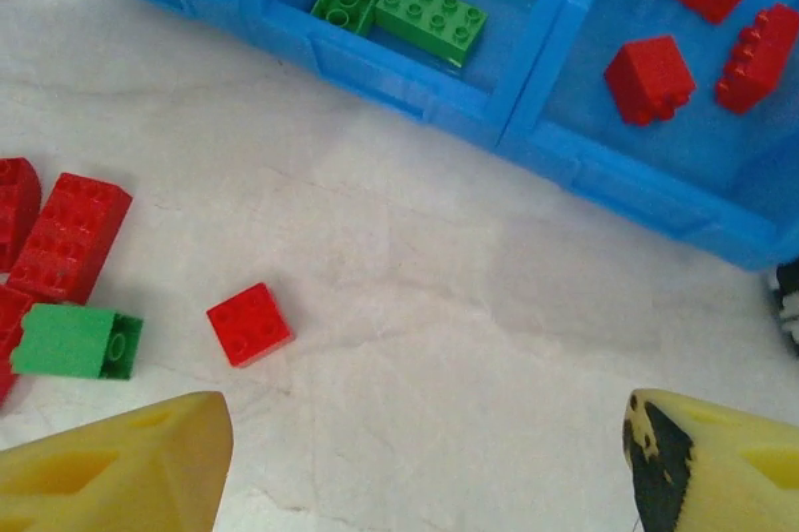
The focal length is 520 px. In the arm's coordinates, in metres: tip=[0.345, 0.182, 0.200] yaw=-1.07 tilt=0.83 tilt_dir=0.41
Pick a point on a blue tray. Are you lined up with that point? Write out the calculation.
Blue tray: at (398, 68)
Going straight down, the gripper lands at: (390, 419)
Offset right in the picture ≈ 0.000 m
Offset up in the picture ≈ 0.170 m
Picture right, in the arm's axes = (cos(yaw), sin(yaw)) = (cos(-1.07), sin(-1.07)) = (0.480, -0.877)
Picture up, in the arm's axes = (-sin(yaw), cos(yaw)) = (0.877, 0.480)
Move = offset right × picture right + offset up × picture up = 0.000 × (0.480, -0.877) + 0.170 × (0.877, 0.480) = (0.149, 0.082) m
Goal = tip + move = (0.345, 0.182) + (0.149, 0.082) = (0.494, 0.264) m
Distance to move = √(0.149² + 0.082²) = 0.170 m
Lined up (within 0.02 m)? 0.170 ≥ 0.02, so no
